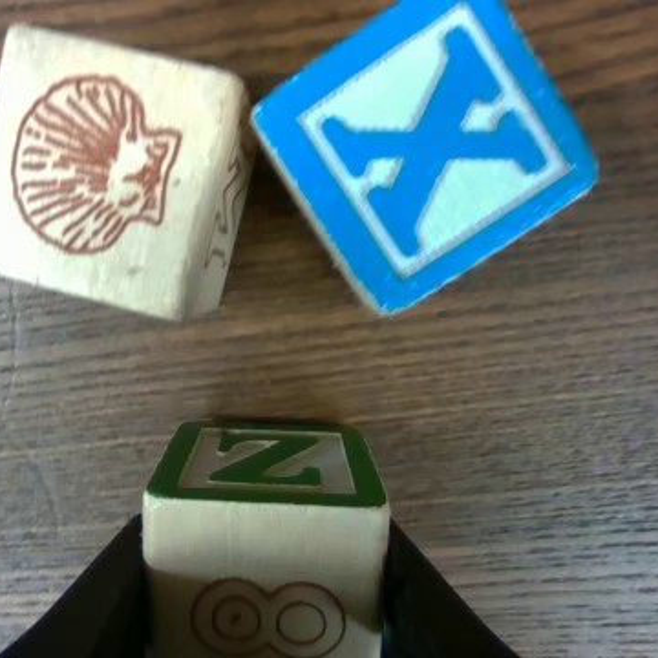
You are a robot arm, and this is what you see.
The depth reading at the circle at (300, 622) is 7.7 centimeters.
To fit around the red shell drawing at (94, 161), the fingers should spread 1.9 centimeters.
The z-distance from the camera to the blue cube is 6.7 centimeters.
